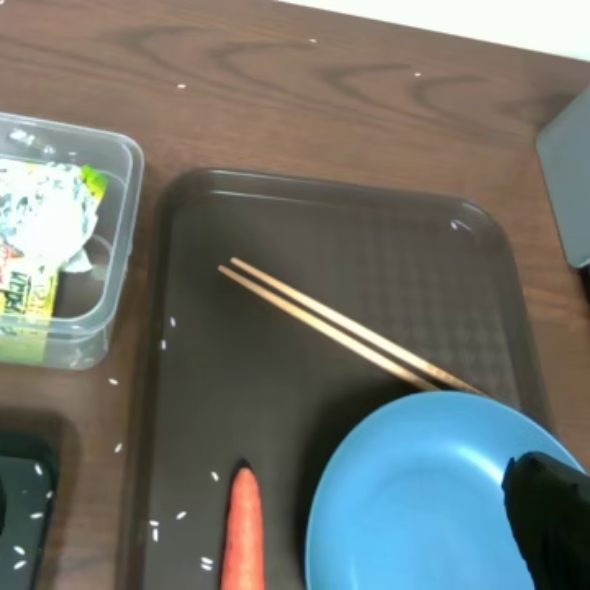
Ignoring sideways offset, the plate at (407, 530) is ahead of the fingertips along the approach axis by 17 cm.
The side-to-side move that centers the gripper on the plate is 10 cm to the right.
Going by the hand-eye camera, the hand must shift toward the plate down.
